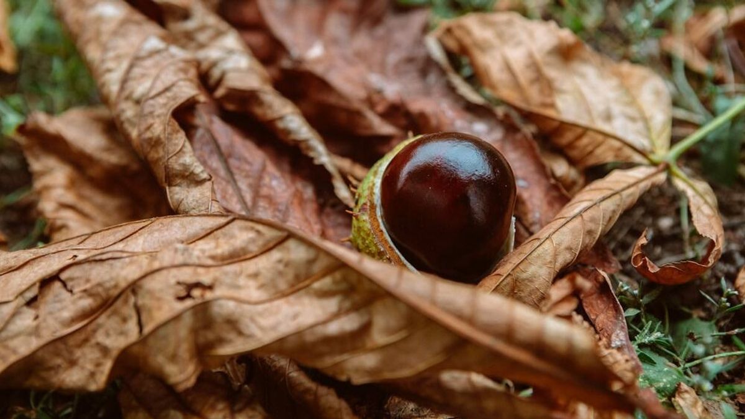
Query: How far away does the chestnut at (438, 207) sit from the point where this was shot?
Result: About 197 millimetres.
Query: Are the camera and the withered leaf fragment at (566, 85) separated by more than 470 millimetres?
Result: no
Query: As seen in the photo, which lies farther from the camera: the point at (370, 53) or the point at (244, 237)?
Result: the point at (370, 53)
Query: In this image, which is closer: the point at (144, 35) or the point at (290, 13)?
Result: The point at (144, 35) is nearer the lens.
